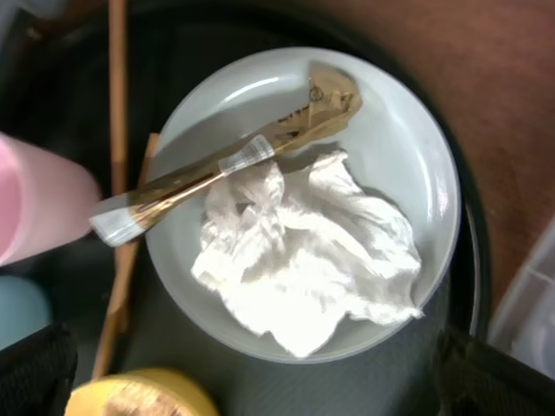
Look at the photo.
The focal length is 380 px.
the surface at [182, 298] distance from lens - 9.2in.
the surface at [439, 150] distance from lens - 8.4in.
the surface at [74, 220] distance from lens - 8.8in.
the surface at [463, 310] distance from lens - 9.0in.
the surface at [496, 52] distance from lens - 9.2in.
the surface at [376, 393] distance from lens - 9.4in.
